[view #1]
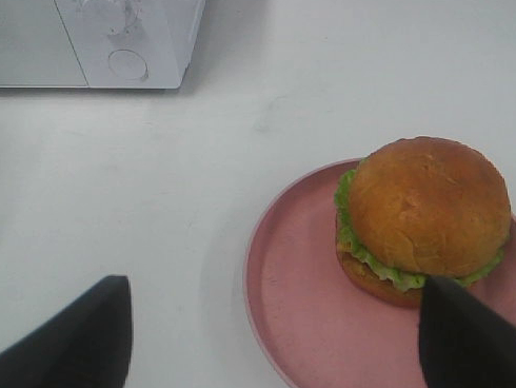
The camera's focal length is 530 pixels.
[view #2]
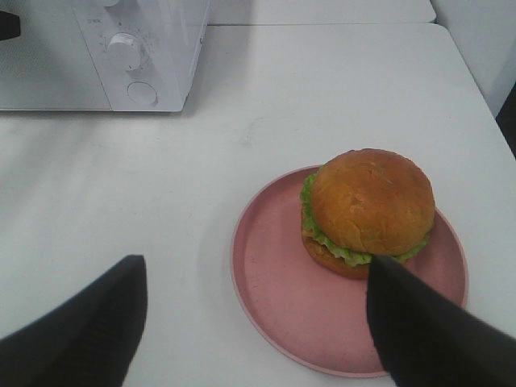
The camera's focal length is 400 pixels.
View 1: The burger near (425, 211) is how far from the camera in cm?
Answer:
30.2
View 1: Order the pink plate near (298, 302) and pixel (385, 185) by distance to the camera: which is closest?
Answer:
pixel (385, 185)
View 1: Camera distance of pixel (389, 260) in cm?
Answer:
32.0
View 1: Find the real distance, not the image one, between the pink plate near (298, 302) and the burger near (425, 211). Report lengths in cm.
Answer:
12.5
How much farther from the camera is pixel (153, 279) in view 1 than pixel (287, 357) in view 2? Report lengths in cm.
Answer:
7.0
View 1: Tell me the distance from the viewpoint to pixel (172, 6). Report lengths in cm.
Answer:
48.2
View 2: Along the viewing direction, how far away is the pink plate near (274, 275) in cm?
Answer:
38.0
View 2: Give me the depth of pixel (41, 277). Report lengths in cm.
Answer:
39.2
